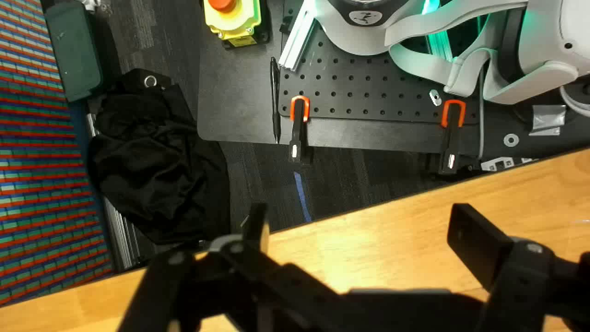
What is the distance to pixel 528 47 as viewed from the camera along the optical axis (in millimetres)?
330

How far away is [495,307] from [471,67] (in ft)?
1.45

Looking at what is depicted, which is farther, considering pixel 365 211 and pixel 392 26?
pixel 365 211

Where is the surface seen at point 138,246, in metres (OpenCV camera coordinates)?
(-0.730, 0.364, 1.566)

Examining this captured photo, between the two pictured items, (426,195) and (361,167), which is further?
(361,167)

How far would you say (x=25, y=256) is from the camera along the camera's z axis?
1.09m

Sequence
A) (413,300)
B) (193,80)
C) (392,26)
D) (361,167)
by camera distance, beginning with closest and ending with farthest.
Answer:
(413,300), (392,26), (361,167), (193,80)

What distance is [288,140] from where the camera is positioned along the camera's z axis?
55.6 centimetres

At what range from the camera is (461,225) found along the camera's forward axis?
0.15 meters

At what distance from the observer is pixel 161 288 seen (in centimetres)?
9.4

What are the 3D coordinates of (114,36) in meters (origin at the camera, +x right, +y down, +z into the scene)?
(-0.831, -0.599, 1.539)

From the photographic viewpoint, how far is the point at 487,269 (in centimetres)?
13.0

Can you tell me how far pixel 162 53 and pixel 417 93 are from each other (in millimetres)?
1322

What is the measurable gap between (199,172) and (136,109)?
1.221 ft

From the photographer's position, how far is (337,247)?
19.52 inches

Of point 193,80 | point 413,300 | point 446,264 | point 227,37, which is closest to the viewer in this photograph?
point 413,300

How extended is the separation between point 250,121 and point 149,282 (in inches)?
19.03

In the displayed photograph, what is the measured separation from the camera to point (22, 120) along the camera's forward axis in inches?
46.91

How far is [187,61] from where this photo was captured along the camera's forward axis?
58.01 inches

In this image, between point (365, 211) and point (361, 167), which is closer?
point (365, 211)

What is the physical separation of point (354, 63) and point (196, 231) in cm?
119.3

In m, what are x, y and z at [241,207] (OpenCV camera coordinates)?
(-0.243, 0.172, 1.484)

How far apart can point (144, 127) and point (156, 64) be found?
0.956ft
